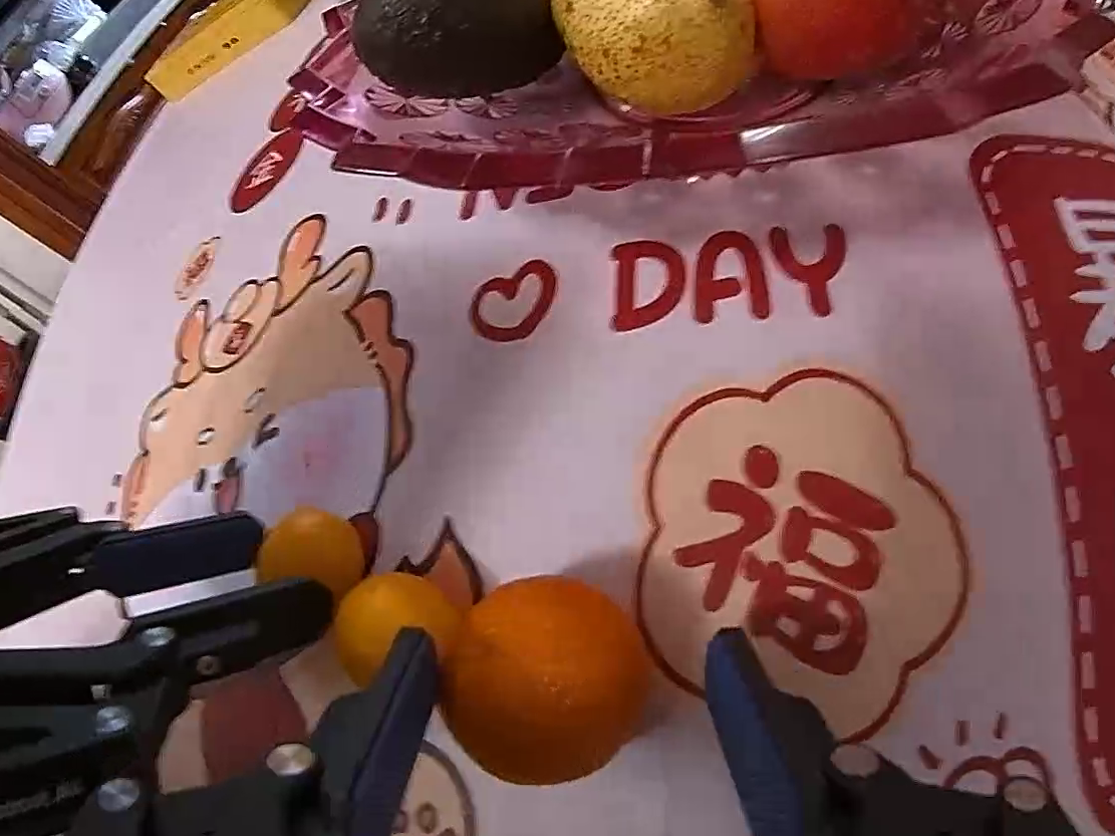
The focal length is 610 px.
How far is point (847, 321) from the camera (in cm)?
14.6
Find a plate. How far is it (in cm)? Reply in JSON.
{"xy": [1006, 40], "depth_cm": 10.4}
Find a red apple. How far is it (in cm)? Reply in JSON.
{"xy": [816, 36], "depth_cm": 13.5}
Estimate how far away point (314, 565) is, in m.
0.15
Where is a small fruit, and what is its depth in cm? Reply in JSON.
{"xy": [548, 669], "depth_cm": 10.6}
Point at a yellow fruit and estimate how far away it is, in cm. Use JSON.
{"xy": [386, 602], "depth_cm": 13.8}
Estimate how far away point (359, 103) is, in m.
0.16
